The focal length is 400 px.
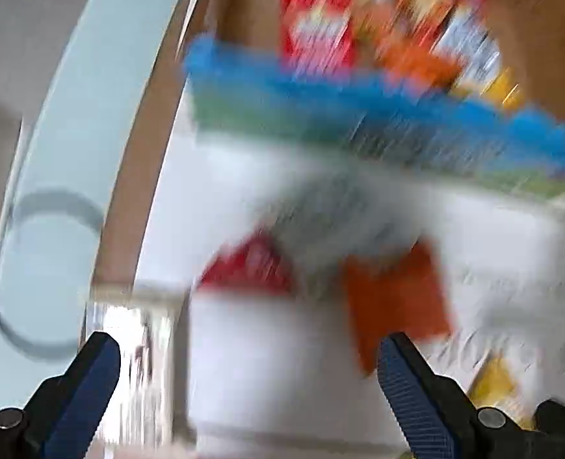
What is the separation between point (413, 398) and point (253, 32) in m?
0.339

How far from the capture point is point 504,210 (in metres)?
0.344

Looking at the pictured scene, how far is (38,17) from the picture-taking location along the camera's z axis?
41.85 inches

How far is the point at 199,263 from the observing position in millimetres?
306

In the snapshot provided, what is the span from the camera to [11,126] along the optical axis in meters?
0.532

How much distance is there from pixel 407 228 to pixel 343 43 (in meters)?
0.163

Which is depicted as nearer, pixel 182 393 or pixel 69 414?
pixel 69 414

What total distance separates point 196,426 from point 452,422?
10.37 inches

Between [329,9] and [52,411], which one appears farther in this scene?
[329,9]

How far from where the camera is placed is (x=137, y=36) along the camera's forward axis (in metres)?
0.336

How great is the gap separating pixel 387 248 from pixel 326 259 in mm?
53

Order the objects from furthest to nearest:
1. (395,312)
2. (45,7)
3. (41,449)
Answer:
(45,7), (395,312), (41,449)

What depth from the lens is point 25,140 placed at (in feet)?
1.889

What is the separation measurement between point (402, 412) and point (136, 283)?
253mm

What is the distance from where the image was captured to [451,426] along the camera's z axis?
0.070 metres

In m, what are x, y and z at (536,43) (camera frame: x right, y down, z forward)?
(0.275, -0.195, 0.327)

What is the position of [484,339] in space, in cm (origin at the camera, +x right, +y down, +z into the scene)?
(18.6, 9.8, 32.1)

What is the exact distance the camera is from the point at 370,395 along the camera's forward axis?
0.303 m

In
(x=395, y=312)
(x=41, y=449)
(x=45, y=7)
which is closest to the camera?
(x=41, y=449)

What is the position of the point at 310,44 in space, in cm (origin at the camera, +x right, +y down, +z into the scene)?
(2.5, -14.8, 29.6)

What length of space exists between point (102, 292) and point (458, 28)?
0.392m

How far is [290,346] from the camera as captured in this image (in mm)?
303
